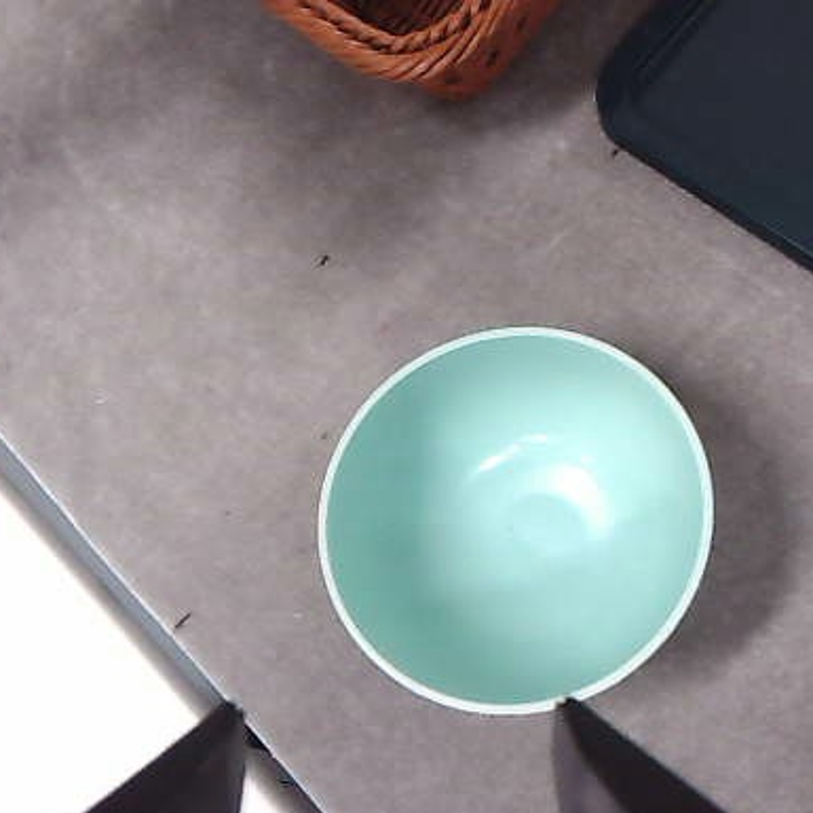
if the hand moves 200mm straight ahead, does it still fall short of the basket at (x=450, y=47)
yes

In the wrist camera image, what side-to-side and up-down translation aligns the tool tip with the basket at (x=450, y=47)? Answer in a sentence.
The lateral and vertical move bringing the gripper in line with the basket at (x=450, y=47) is 19mm right and 100mm up.

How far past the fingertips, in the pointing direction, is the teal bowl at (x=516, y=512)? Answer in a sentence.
The fingertips would come level with the teal bowl at (x=516, y=512) after a forward move of 211mm.

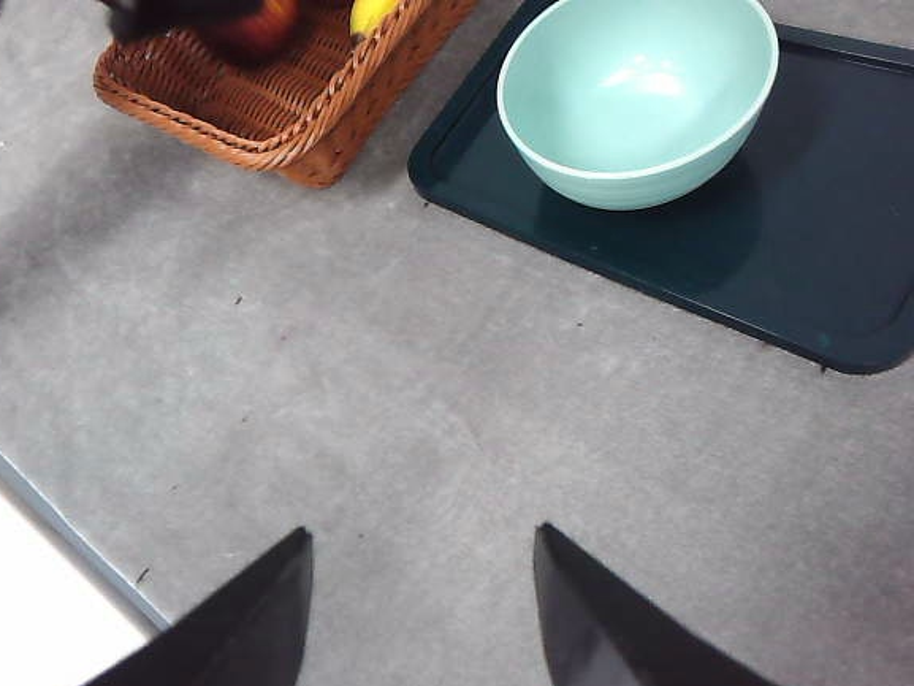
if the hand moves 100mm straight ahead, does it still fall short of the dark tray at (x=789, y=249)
yes

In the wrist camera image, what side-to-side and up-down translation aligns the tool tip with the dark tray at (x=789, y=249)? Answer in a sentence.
The lateral and vertical move bringing the gripper in line with the dark tray at (x=789, y=249) is 165mm right and 10mm up.

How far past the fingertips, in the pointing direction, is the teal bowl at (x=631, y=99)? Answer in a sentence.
The fingertips would come level with the teal bowl at (x=631, y=99) after a forward move of 299mm.

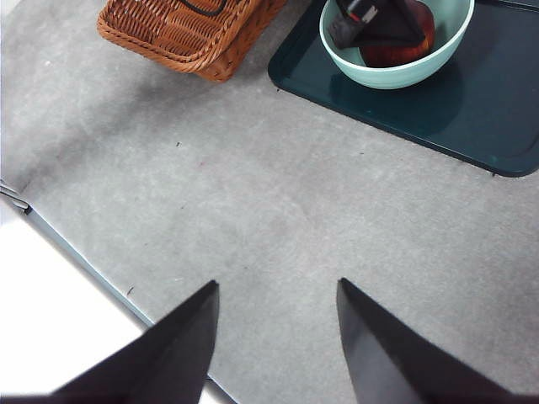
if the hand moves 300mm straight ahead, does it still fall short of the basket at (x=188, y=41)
yes

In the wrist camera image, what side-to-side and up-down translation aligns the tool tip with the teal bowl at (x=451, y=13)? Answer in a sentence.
The lateral and vertical move bringing the gripper in line with the teal bowl at (x=451, y=13) is 145mm right and 103mm up.

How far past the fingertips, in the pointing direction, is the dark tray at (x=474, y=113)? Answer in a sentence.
The fingertips would come level with the dark tray at (x=474, y=113) after a forward move of 213mm.

